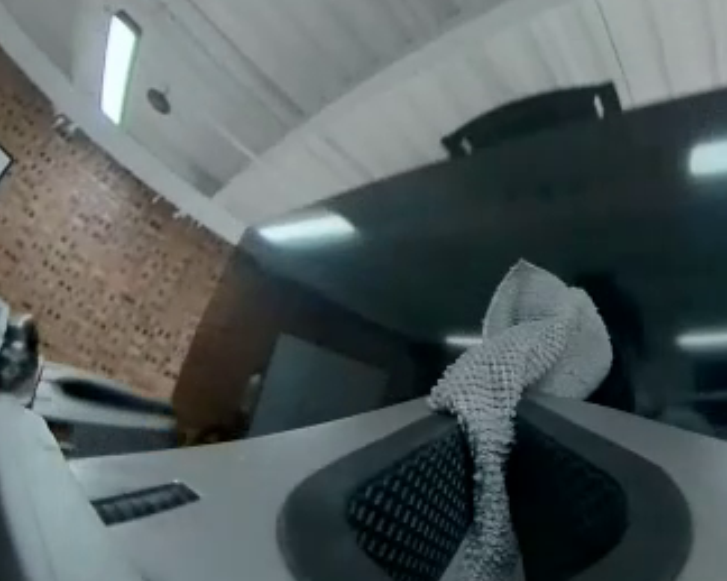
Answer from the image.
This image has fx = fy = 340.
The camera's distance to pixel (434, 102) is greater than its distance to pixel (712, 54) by 3.6 feet.
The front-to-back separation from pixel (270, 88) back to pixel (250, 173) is 3.2 feet.
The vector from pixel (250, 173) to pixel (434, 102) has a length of 6.6 feet.
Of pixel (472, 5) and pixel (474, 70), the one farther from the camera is pixel (474, 70).
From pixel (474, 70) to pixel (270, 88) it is 4.8 feet.
